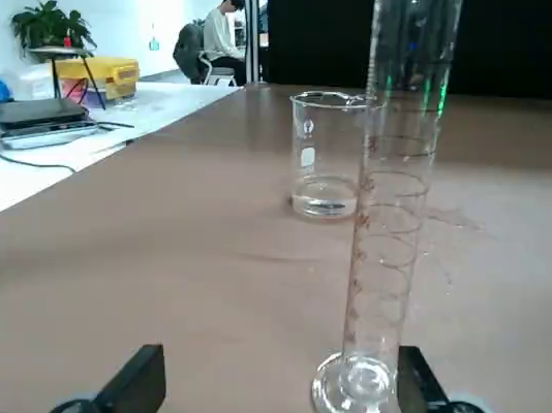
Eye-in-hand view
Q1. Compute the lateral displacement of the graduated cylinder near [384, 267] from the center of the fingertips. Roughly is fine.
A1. 4 centimeters right.

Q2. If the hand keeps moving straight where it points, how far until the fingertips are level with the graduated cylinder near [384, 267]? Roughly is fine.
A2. About 2 centimeters.

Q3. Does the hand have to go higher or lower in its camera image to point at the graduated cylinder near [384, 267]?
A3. Up.

